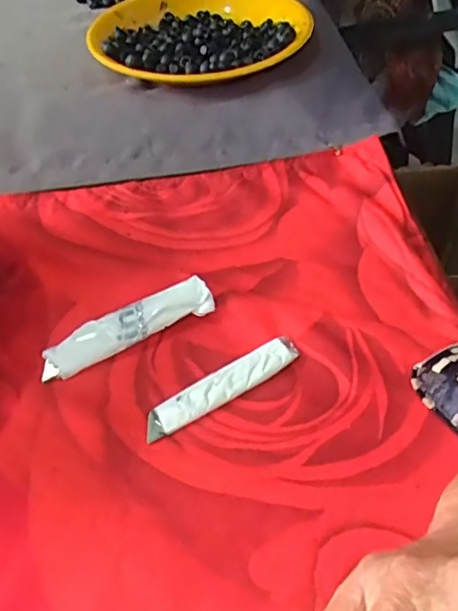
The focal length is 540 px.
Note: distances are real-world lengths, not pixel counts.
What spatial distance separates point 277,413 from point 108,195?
9.84 inches

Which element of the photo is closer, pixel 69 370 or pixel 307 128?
pixel 69 370

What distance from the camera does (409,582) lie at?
0.163 m

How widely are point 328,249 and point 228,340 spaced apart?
11.7 cm

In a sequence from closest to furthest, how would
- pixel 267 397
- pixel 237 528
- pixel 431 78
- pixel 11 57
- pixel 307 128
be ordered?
pixel 237 528, pixel 267 397, pixel 307 128, pixel 11 57, pixel 431 78

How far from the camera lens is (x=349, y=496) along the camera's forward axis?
0.947 feet

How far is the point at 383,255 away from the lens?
40.7cm

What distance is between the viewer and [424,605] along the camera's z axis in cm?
15.8

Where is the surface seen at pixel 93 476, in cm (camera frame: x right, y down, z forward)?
(-7.6, 9.6, 30.3)

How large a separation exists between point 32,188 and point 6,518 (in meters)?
0.298

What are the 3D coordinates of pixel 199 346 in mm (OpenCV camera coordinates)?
(-19, 27, 360)

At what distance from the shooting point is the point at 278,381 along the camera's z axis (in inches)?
13.40

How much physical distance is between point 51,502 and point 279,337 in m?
0.169

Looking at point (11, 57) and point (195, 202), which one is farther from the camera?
point (11, 57)

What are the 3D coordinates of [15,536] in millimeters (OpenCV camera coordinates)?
(-113, 122, 283)

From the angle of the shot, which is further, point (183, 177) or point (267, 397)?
point (183, 177)

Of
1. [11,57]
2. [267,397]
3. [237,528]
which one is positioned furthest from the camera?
[11,57]

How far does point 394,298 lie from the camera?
1.238ft

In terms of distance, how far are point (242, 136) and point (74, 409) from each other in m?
0.304

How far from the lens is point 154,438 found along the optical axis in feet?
1.039

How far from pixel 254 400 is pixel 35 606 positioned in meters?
0.159

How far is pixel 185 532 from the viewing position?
282mm

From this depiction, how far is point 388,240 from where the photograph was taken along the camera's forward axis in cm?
40.7
